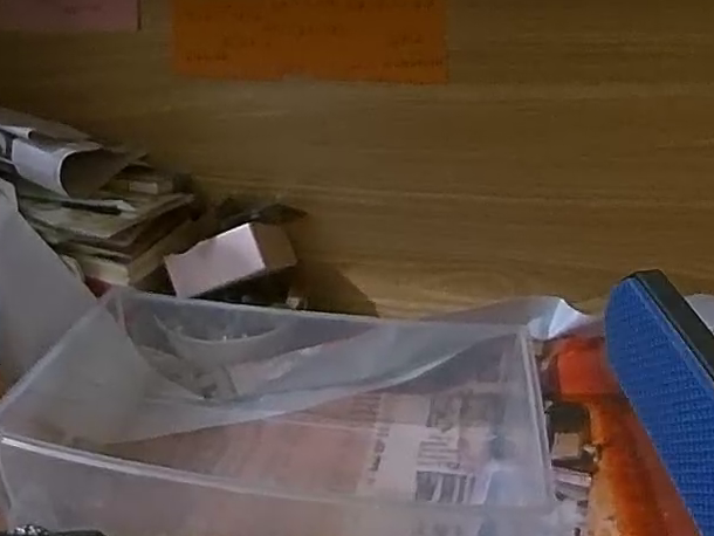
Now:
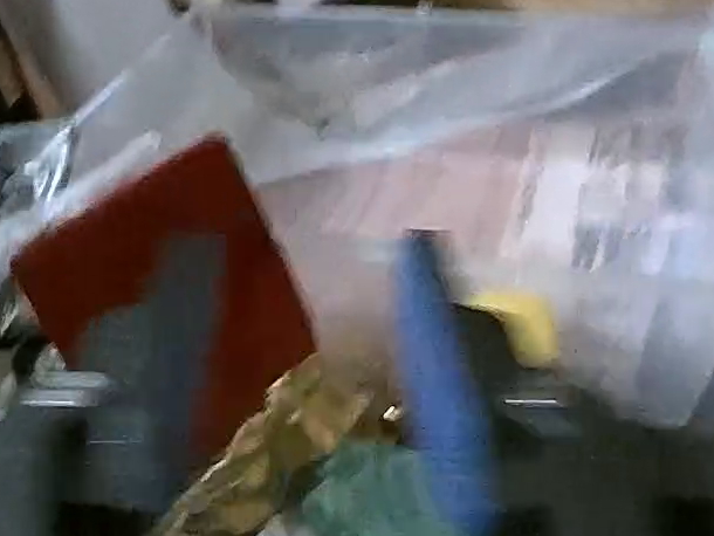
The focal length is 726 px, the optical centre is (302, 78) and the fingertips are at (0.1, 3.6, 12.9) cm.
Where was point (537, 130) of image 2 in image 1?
[385, 400]
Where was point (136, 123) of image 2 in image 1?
[62, 385]
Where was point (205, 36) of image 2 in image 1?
[118, 317]
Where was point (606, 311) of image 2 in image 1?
[442, 532]
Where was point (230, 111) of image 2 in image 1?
[132, 377]
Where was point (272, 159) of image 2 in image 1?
[165, 417]
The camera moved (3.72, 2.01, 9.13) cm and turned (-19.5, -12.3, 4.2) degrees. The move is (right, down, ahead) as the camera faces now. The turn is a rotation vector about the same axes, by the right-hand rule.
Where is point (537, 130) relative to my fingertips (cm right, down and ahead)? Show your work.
Same point in image 1: (385, 400)
Lens distortion: too large to triangulate
Estimated depth ≈ 35.8 cm
Right of the camera ≈ 12.1 cm
Down from the camera ≈ 2.6 cm
Offset = (right, down, depth) - fingertips = (12.1, 2.6, 35.8) - (0.1, 3.6, 12.9) = (12.0, -1.0, 22.9) cm
Would closing now pinch that exact spot? no
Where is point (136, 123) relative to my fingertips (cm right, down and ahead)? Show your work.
Same point in image 1: (62, 385)
Lens distortion: too large to triangulate
Estimated depth ≈ 31.9 cm
Right of the camera = (x - centre x) · depth / focal length = (136 - 302) · 31.9 / 726 = -7.3 cm
Down from the camera = (y - centre y) · depth / focal length = (123 - 78) · 31.9 / 726 = 2.0 cm
Offset = (right, down, depth) - fingertips = (-7.3, 2.0, 31.9) - (0.1, 3.6, 12.9) = (-7.4, -1.6, 19.0) cm
Would closing now pinch that exact spot? no
